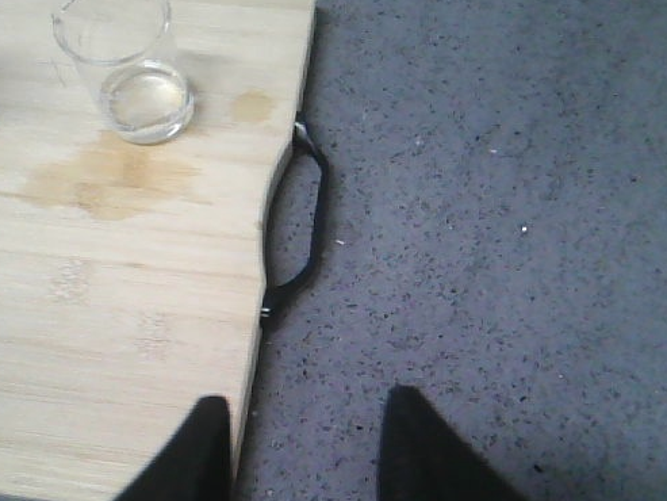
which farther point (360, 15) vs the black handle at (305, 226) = point (360, 15)
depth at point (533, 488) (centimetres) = 26.7
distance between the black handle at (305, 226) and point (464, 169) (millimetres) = 86
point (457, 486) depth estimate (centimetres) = 8.2
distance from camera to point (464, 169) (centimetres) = 33.5
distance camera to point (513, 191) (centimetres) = 32.9
